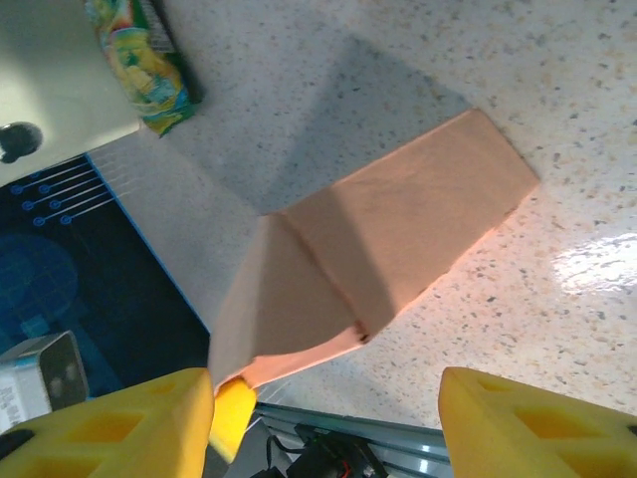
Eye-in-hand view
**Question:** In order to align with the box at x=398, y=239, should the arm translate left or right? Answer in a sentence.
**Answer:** Relative to the gripper, the box at x=398, y=239 is on the right.

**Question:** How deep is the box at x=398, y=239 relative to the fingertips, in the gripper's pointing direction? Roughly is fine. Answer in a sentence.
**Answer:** The box at x=398, y=239 lies ahead of the gripper tips, along the gripper axis, by 4 centimeters.

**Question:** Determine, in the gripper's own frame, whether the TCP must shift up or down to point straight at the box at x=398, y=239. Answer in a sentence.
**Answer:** In gripper coordinates, pointing straight at the box at x=398, y=239 requires the gripper to move up.

